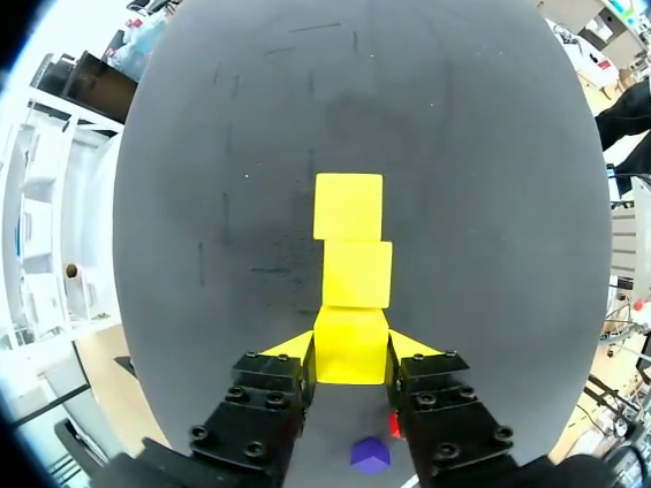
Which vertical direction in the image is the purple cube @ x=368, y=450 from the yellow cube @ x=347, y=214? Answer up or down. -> down
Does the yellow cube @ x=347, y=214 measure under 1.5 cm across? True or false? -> false
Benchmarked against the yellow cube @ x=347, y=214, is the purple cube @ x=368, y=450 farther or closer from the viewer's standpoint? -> farther
